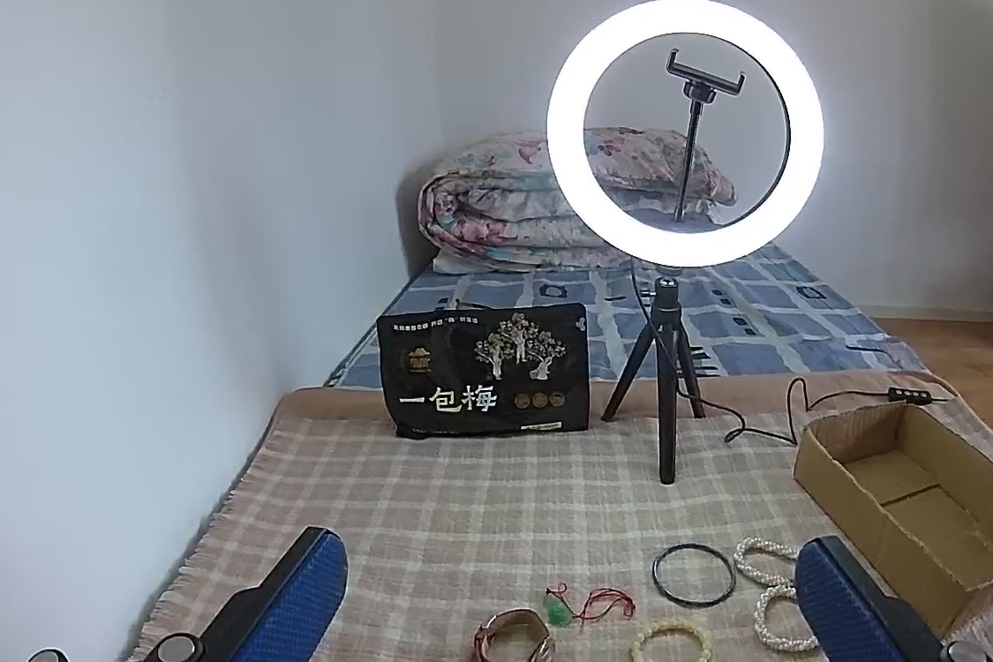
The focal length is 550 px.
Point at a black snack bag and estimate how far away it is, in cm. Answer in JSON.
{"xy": [456, 372], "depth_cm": 59.9}
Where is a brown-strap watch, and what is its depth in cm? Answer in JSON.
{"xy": [515, 619], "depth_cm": 38.5}
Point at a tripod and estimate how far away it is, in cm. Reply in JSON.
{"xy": [662, 332], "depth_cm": 54.8}
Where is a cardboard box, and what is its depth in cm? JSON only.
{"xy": [937, 519], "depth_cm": 44.3}
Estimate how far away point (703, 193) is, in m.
1.169
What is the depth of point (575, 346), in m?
0.599
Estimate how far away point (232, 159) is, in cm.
52.1
